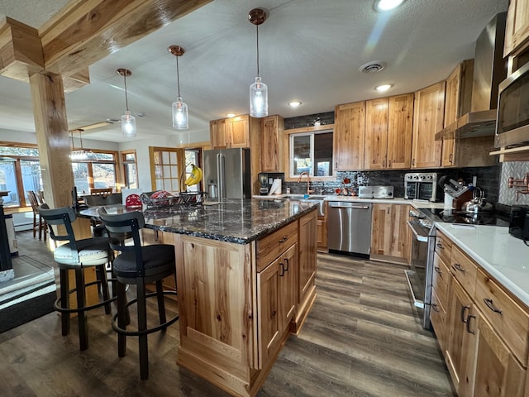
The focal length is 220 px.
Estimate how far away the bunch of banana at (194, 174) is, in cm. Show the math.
Edge pixels: (195, 165), (188, 186)
Actual size ≈ 22.3 cm
Apparent size = sqrt((195 - 188)^2 + (186 - 165)^2) = 22 px
Distance from the camera = focal length * actual size / apparent size = 220 * 22.3 / 22 = 223.0 cm
